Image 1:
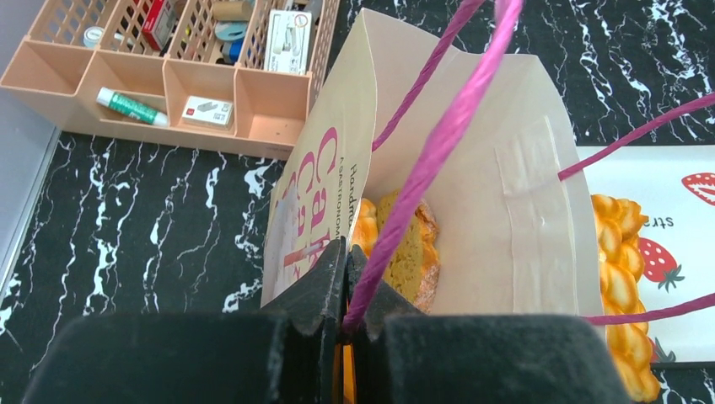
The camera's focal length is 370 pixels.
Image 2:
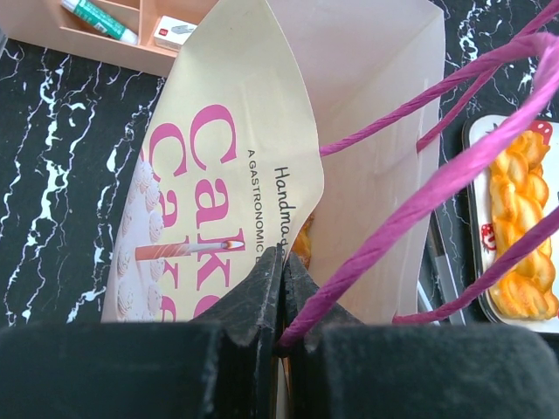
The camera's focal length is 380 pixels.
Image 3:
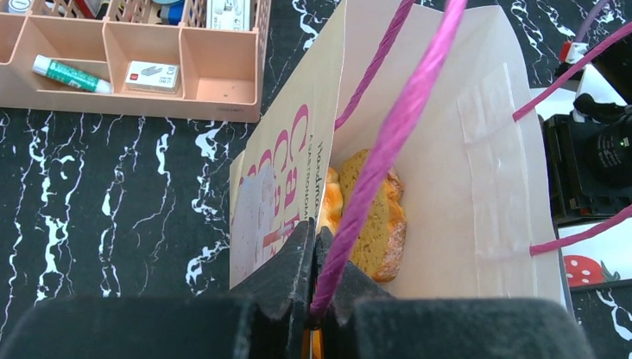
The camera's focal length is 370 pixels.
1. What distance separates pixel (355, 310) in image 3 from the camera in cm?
3.5
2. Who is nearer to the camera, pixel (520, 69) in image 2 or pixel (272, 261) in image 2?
pixel (272, 261) in image 2
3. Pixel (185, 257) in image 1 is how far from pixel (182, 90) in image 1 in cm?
19.7
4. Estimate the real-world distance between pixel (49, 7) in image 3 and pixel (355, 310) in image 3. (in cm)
54.2
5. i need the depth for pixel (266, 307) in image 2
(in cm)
8.9
